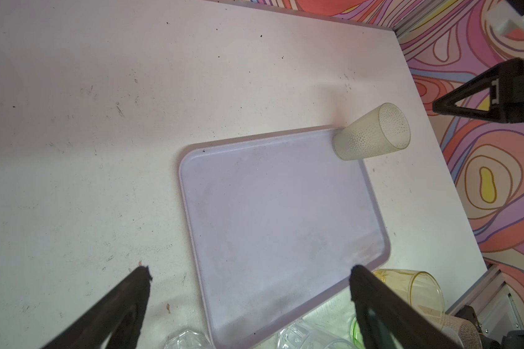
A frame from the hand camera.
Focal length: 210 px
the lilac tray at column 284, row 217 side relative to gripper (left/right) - right
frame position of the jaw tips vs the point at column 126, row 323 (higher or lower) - higher
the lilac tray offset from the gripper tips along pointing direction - 21.5 centimeters
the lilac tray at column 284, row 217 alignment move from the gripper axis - 6.3 centimeters to the right; 15.3 centimeters down
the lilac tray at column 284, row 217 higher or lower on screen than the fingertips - higher
